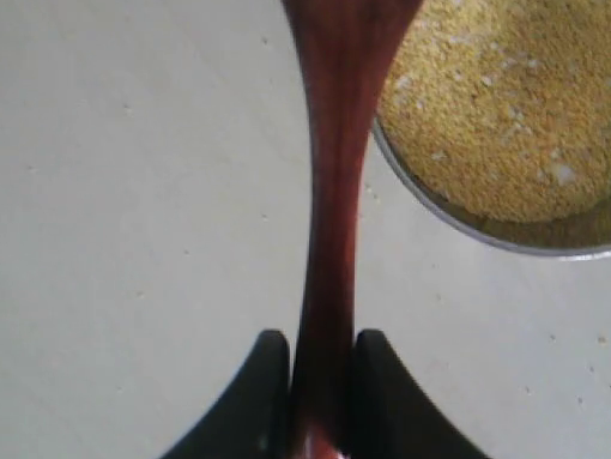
The distance between the lens and the wooden spoon located at (333, 182) is 10.2 cm.
The distance between the lens and the spot at (561, 275) is 26.7 cm.
The distance between the lens and the spot at (265, 49) is 24.8 cm.
The distance between the lens and the spot at (463, 155) is 20.7 cm.
The distance between the lens and the spot at (270, 203) is 26.3 cm.
The distance between the lens and the spot at (282, 185) is 26.1 cm.
The straight-line distance between the spot at (270, 203) and the wooden spoon located at (333, 182) is 16.2 cm.
